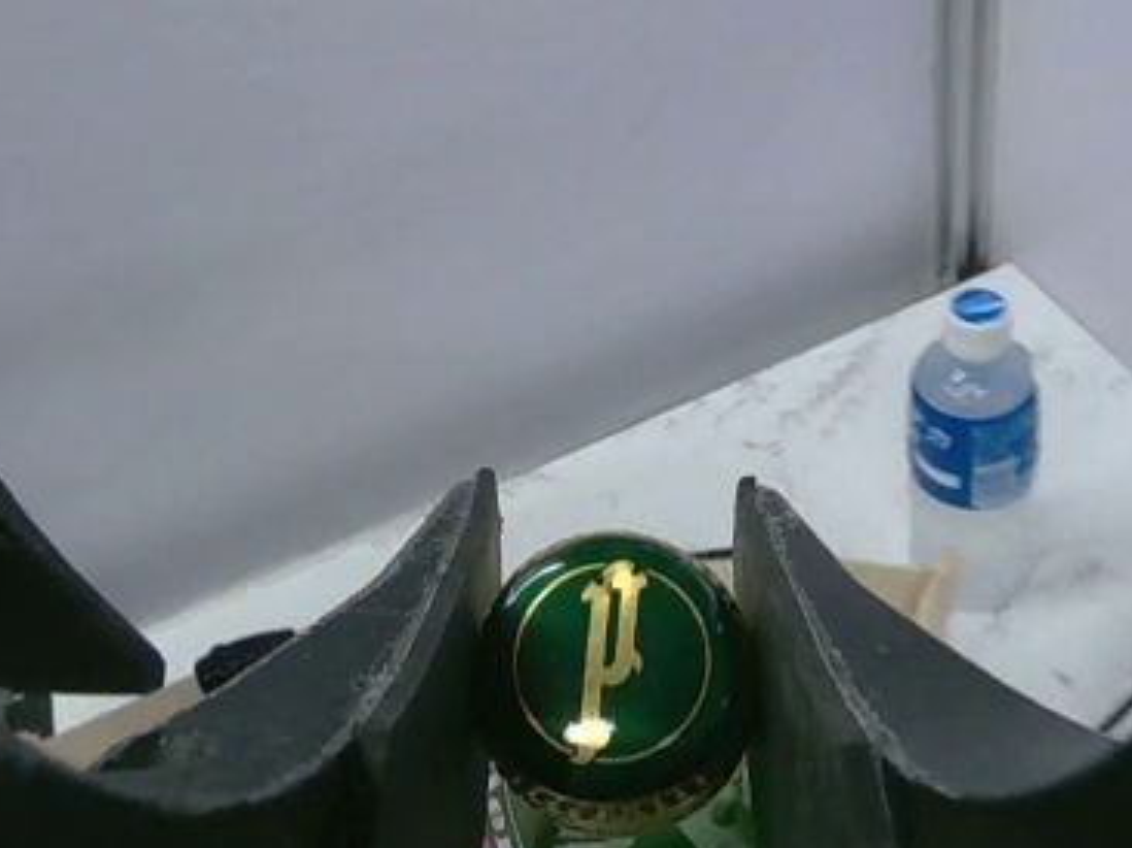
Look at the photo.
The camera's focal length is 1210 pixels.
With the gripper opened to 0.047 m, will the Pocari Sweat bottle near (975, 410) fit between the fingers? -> No
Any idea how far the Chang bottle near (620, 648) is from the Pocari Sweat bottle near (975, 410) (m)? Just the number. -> 0.488
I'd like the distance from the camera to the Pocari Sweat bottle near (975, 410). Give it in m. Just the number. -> 0.570
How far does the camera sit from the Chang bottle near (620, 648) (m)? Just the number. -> 0.109
